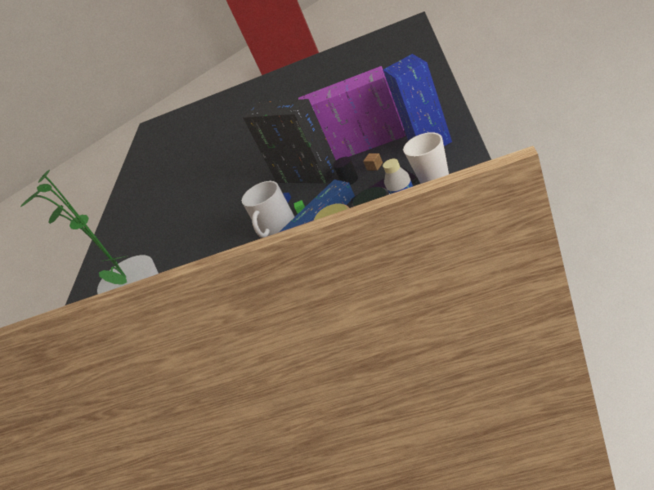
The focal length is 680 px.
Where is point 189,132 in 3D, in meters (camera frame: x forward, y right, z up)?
(2.126, -0.432, 0.353)

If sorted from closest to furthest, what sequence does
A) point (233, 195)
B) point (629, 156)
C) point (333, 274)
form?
point (333, 274), point (233, 195), point (629, 156)

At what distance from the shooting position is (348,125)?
1.583 metres

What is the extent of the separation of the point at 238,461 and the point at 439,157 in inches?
26.65

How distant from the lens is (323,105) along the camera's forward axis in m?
1.551

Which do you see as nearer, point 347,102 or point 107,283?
point 107,283

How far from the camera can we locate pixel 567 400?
1057 millimetres

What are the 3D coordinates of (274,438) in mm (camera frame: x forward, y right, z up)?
(1090, -85, -311)

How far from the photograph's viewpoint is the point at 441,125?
148.1 centimetres

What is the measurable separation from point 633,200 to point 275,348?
1.533 m

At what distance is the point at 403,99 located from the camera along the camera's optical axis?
142.0 centimetres

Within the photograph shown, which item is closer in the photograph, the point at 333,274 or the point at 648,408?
the point at 333,274

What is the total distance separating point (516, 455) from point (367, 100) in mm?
828

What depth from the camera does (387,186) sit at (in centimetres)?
132.1

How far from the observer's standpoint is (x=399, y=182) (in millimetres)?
1308

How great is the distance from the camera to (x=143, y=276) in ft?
4.422

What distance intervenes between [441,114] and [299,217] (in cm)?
38.2

